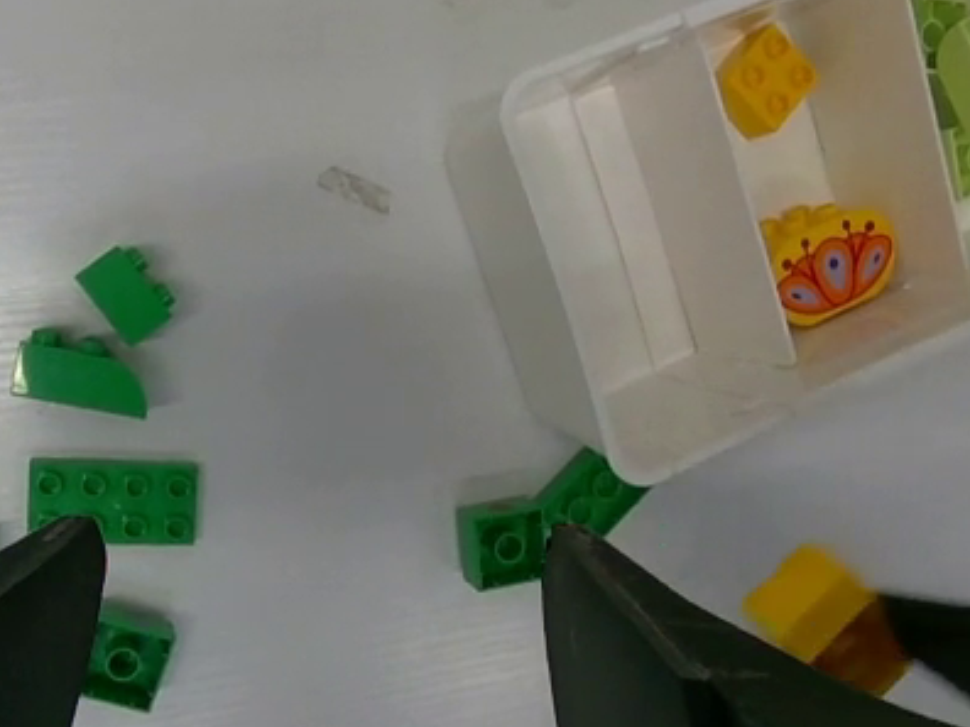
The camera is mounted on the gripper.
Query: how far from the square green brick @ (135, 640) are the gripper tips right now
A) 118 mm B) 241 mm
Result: B
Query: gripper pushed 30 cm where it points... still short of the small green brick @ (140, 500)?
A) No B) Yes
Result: A
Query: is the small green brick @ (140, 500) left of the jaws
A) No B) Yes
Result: B
